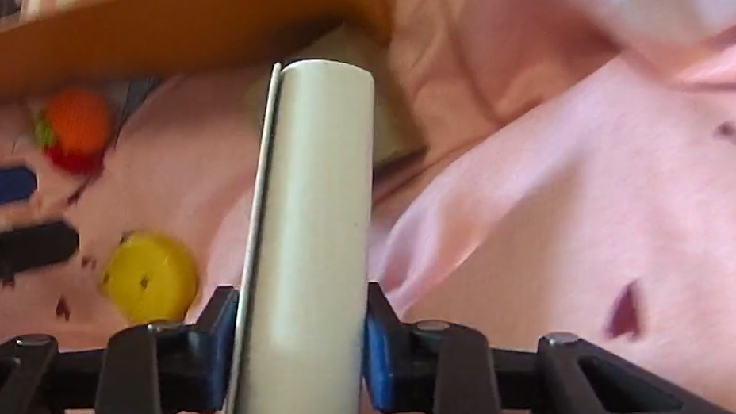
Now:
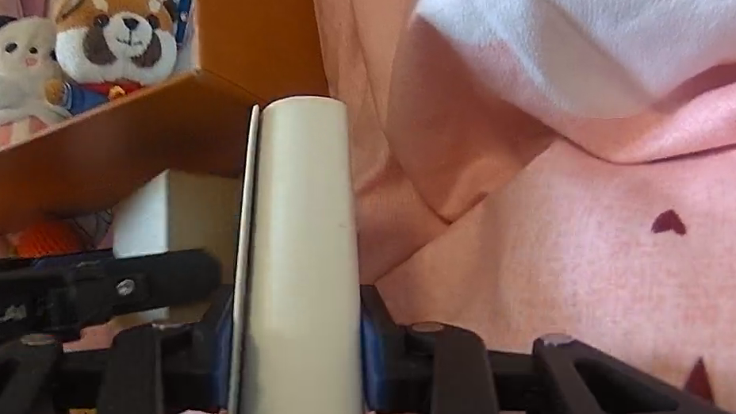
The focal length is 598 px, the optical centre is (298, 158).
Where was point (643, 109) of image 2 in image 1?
[697, 42]
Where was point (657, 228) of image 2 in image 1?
[720, 133]
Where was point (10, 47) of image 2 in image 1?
out of view
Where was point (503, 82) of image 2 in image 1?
out of view
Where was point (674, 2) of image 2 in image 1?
out of view
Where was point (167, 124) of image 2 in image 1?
out of view
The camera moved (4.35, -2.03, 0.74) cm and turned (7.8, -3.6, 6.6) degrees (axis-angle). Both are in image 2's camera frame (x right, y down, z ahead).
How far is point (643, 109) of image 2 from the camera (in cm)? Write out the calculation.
In image 1: (697, 42)
Lens distortion: too large to triangulate
Estimated depth ≈ 16.7 cm
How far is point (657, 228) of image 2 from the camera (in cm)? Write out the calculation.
In image 1: (720, 133)
Lens distortion: too large to triangulate
Estimated depth ≈ 12.9 cm
